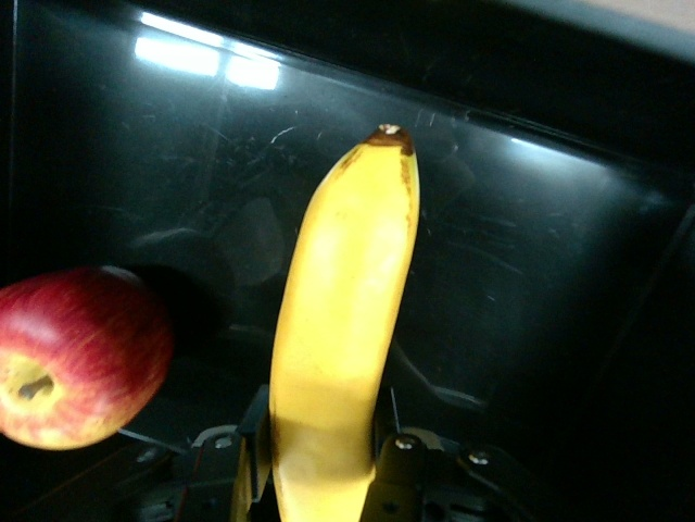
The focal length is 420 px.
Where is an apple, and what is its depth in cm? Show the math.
Position in the image: (88, 336)
Endpoints: (86, 266), (86, 444)
Size in pixels = 444 - 266 = 178 px
Real size: about 7.0 cm
Distance from the camera = focal length * real size / size in pixels = 420 * 7.0 / 178 = 16.5 cm
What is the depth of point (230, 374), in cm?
22.2
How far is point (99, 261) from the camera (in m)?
0.211
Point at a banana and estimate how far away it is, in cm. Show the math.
Position in the image: (353, 250)
Endpoints: (280, 313), (392, 332)
Size in pixels = sqrt((392 - 280)^2 + (332 - 313)^2) = 114 px
Real size: about 3.6 cm
Distance from the camera = focal length * real size / size in pixels = 420 * 3.6 / 114 = 13.3 cm
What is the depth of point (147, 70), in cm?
18.1
